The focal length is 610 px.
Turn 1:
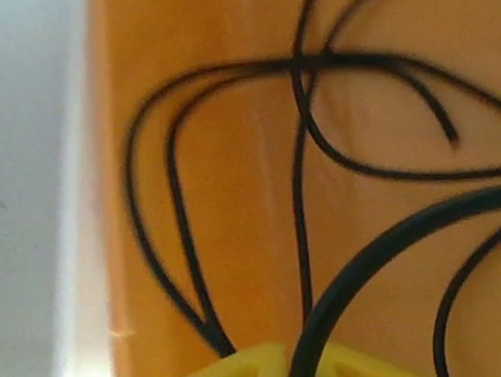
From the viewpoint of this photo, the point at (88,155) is 0.173 metres away.
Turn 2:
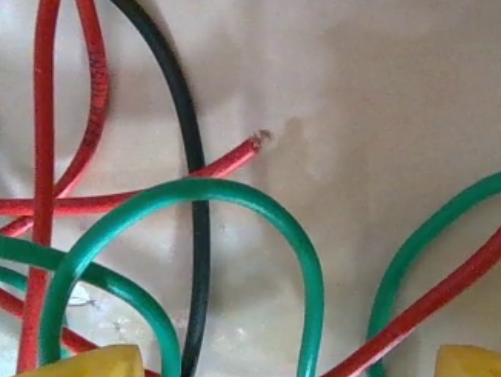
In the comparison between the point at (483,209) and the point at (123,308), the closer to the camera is the point at (483,209).
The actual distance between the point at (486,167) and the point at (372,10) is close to 0.032 metres.
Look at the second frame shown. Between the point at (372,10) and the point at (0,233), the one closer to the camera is the point at (372,10).
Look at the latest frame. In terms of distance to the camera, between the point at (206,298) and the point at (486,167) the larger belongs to the point at (206,298).
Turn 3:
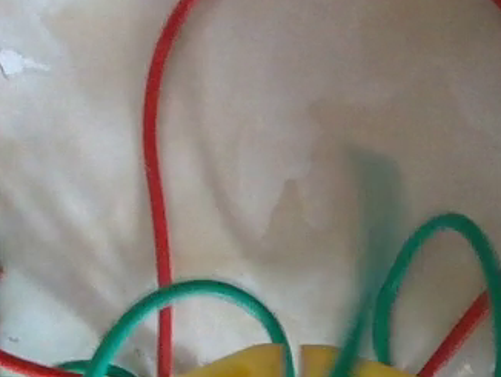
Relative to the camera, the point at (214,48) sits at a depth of 0.129 metres.
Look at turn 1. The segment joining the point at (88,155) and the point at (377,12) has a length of 0.105 metres.
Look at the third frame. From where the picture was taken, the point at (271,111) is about 0.128 metres away.
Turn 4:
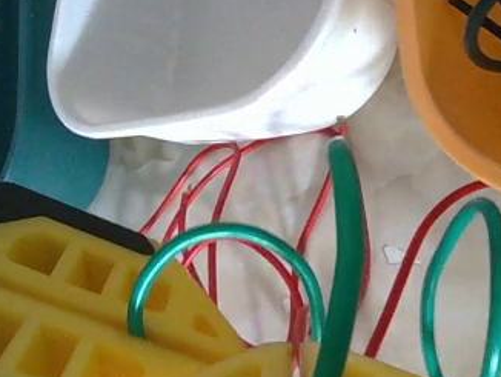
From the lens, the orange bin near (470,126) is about 0.159 metres away.
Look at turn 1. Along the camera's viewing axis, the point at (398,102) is 0.191 metres out.
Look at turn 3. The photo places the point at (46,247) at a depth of 0.154 metres.
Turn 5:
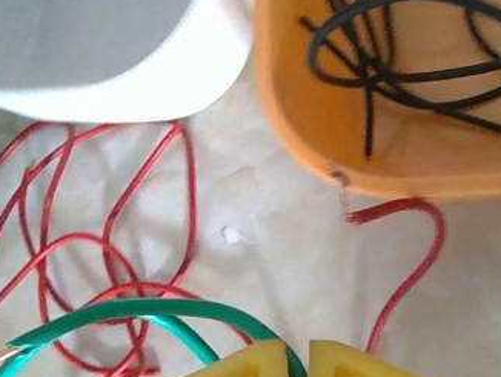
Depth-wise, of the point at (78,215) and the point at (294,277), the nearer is the point at (294,277).
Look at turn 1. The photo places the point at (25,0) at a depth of 0.294 metres.
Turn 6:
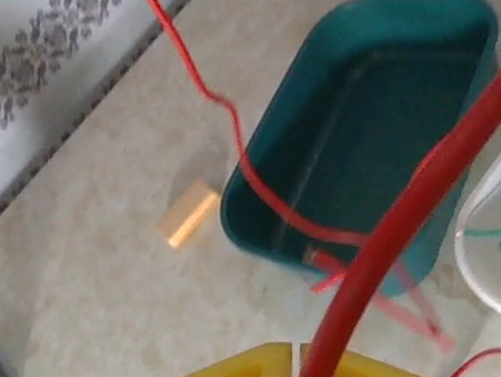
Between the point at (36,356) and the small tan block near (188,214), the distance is 0.192 metres.
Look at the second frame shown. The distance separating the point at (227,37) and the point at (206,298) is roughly 0.049 metres.
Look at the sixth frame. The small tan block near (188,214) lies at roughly 0.548 metres from the camera.
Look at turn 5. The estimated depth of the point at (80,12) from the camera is 0.323 metres.
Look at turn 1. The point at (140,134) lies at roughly 0.176 metres from the camera.
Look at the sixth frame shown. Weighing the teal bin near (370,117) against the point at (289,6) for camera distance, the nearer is the teal bin near (370,117).
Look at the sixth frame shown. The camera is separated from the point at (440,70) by 0.497 metres.
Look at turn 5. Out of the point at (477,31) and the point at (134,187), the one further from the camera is the point at (134,187).
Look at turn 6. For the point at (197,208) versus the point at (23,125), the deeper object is the point at (23,125).
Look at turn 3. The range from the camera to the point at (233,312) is 0.139 metres.
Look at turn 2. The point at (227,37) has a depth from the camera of 0.106 metres.
